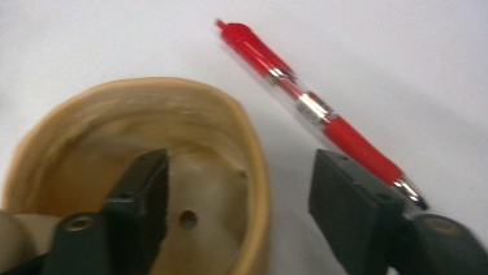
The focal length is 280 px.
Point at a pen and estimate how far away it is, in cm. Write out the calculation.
Pixel: (240, 37)
Endpoints: (221, 21), (423, 209)
Apparent size = sqrt((423 - 221)^2 + (209 - 21)^2) = 276 px
Physical size: about 15.0 cm
Depth = focal length * physical size / apparent size = 280 * 15.0 / 276 = 15.2 cm
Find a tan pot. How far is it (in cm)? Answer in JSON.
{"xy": [134, 116], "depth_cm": 10.0}
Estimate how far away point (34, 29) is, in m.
0.226
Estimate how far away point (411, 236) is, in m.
0.063
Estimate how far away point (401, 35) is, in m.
0.156
